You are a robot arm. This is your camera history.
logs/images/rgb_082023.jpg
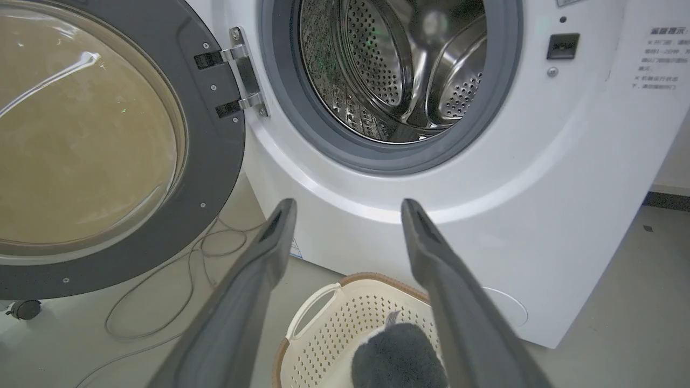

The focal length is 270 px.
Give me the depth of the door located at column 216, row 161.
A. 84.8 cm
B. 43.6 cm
B
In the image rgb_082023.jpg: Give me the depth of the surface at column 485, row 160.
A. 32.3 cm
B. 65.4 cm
A
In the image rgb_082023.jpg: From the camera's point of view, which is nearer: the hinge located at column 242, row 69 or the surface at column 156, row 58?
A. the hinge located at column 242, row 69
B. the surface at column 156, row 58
B
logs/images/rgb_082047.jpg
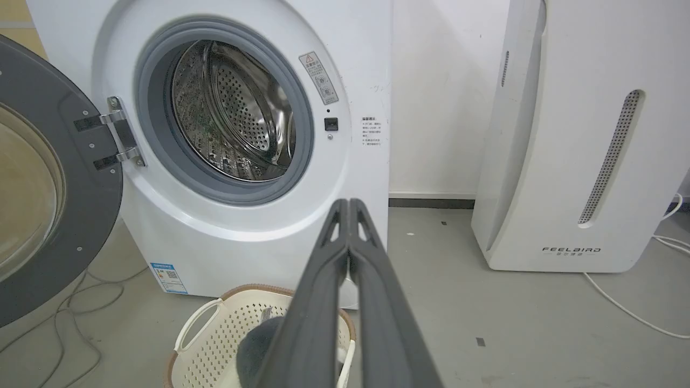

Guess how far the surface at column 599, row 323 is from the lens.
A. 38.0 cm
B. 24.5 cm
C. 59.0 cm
C
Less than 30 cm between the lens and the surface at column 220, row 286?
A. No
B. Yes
A
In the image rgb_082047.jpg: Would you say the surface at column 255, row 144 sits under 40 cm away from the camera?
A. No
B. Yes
A
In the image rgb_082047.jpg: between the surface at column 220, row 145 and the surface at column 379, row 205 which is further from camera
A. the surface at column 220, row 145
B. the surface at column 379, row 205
A
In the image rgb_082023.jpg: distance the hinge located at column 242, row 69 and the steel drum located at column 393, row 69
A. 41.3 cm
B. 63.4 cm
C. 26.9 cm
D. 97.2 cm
A
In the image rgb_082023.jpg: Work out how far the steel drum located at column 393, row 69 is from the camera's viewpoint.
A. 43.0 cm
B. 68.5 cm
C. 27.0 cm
B
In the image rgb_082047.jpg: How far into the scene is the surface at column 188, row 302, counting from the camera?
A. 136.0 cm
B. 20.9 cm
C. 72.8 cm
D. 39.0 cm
C
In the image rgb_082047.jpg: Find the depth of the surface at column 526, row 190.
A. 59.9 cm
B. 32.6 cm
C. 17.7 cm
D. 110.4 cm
A
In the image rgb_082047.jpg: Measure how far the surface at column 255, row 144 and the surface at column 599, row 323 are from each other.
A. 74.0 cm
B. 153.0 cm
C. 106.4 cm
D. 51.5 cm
C
